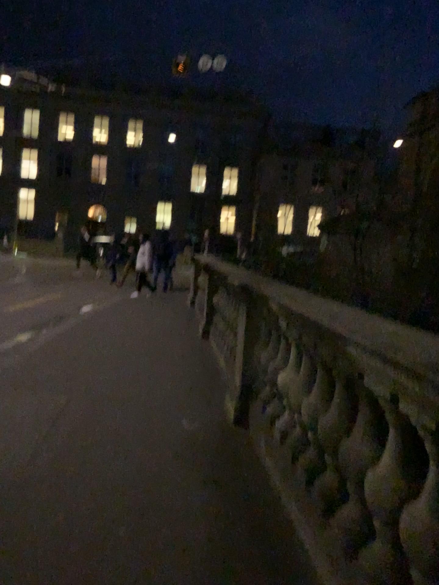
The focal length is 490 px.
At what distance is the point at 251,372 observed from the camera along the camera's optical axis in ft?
11.8

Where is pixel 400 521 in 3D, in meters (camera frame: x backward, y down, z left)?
(-1.38, 0.66, -0.51)

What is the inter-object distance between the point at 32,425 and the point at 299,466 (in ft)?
6.97

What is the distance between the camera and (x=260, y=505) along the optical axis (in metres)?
2.60

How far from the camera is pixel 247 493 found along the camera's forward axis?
2713mm

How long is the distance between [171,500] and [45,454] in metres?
1.00

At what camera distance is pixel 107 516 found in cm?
242

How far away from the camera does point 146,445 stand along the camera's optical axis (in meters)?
3.32

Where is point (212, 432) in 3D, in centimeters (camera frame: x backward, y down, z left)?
(-363, 108, 4)

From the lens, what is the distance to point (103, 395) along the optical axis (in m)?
4.34

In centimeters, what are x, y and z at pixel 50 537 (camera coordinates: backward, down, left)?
(-224, 115, 77)

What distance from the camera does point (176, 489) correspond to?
2732 millimetres

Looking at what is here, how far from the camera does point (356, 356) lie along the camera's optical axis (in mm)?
1510

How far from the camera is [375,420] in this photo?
1.75 meters

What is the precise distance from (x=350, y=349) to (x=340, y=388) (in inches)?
24.4

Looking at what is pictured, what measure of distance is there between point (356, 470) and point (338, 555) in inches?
12.7
